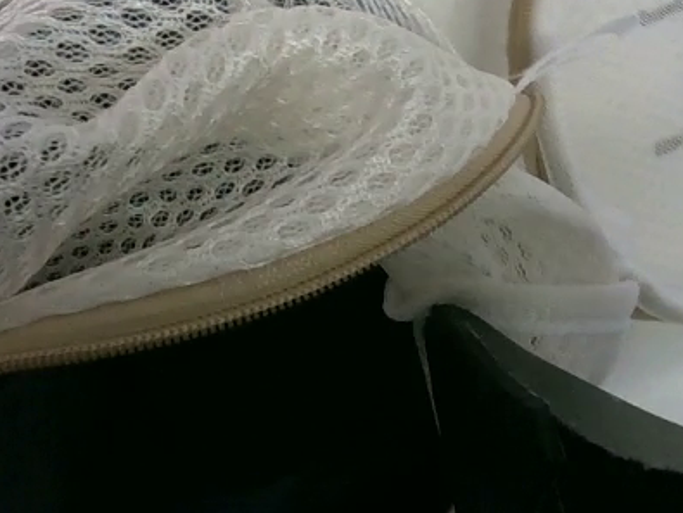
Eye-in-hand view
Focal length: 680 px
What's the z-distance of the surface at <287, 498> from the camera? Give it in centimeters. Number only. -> 16.0
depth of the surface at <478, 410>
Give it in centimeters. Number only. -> 11.5
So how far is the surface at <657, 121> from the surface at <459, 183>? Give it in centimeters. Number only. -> 11.1
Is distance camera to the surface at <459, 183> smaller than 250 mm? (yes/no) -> yes
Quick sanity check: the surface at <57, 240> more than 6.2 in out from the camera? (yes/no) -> no
